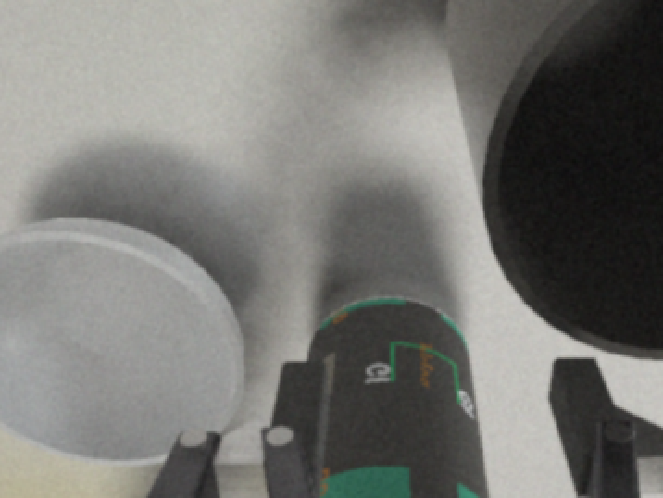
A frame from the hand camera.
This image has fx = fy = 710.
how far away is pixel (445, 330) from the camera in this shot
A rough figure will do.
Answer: around 10 in
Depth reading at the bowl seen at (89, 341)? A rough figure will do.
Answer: around 12 in
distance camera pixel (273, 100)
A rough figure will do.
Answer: around 9 in
